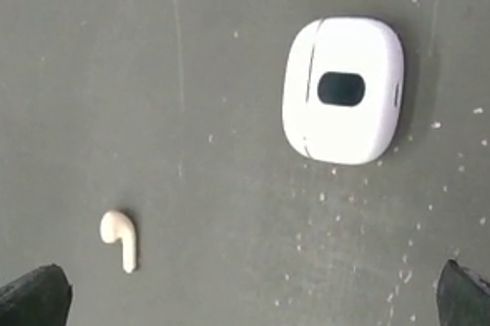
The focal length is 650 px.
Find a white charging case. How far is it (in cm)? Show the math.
Location: (344, 70)
Edge pixels: (338, 164), (347, 19)
Apparent span = √((347 − 338)² + (164 − 19)²) = 145 px
Real span ≈ 5.2 cm
Distance from the camera = focal length × real span / apparent span = 650 × 5.2 / 145 = 23.3 cm
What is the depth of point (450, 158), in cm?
23.5
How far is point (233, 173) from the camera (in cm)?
29.3
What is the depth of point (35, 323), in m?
0.13
